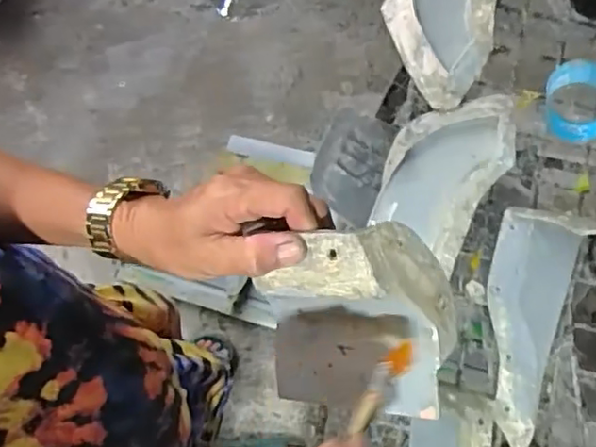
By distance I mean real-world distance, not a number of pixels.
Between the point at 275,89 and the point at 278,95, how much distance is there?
0.071 ft

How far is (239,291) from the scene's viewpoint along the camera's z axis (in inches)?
58.38

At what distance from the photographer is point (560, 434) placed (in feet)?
2.29

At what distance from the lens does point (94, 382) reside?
0.40 meters

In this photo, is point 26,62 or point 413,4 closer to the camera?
point 413,4

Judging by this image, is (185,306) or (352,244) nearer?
(352,244)

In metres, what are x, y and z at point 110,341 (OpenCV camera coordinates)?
(-0.138, 0.087, 0.442)

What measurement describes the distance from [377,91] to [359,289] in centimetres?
149.7

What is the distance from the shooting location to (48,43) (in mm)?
1803

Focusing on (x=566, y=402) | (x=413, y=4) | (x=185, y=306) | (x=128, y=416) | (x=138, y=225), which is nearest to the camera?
(x=138, y=225)

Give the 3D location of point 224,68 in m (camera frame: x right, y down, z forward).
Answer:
(-0.217, -0.462, 1.776)

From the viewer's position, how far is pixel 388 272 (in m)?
0.33

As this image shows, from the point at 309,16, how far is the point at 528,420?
4.776 ft

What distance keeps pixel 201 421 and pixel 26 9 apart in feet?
5.34

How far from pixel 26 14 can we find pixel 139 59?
38.6 cm

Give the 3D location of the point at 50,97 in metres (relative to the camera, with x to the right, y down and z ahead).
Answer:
(-0.705, -0.359, 1.712)

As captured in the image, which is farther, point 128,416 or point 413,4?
point 413,4

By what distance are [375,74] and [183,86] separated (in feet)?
1.86

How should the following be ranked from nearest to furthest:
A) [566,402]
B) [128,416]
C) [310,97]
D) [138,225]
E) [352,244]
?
[352,244], [138,225], [128,416], [566,402], [310,97]

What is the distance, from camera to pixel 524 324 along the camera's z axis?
0.72 meters

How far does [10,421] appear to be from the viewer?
325mm

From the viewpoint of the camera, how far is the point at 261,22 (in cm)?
181.7

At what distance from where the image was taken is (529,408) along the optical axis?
68.0 cm
